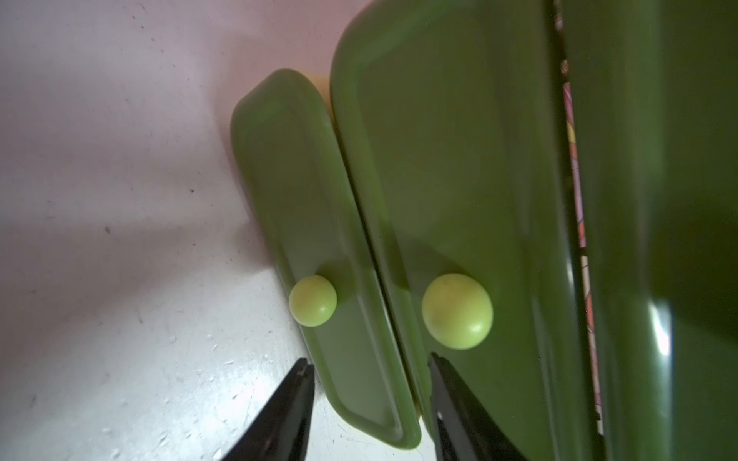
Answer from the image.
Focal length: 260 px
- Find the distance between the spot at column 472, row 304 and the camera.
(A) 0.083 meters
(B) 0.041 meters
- (A)
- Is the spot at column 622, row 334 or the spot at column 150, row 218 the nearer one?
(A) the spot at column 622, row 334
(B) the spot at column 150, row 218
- (A)
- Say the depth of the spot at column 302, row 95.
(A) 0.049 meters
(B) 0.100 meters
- (B)
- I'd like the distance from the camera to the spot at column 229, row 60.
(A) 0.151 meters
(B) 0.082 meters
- (A)
